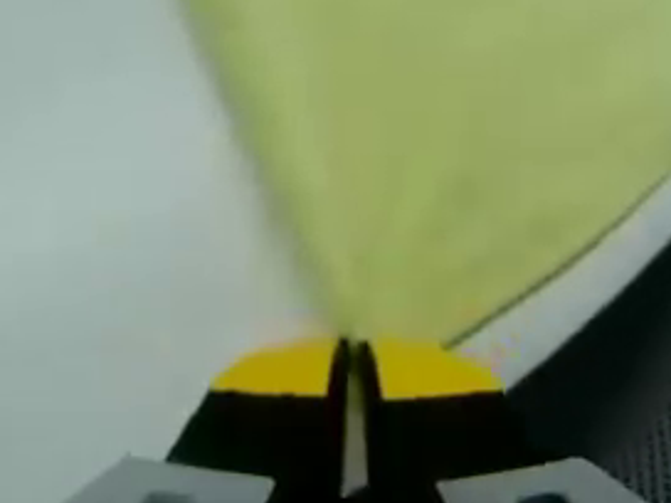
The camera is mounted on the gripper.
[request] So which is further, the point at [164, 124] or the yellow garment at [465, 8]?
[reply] It would be the yellow garment at [465, 8].
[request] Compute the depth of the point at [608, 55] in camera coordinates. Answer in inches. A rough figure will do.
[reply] Somewhere near 7 in.
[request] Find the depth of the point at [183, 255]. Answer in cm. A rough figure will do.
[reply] Approximately 13 cm.
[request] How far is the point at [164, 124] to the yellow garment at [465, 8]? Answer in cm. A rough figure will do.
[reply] About 10 cm.
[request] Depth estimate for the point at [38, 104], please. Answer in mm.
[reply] Depth: 128 mm.
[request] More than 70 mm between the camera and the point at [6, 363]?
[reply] yes
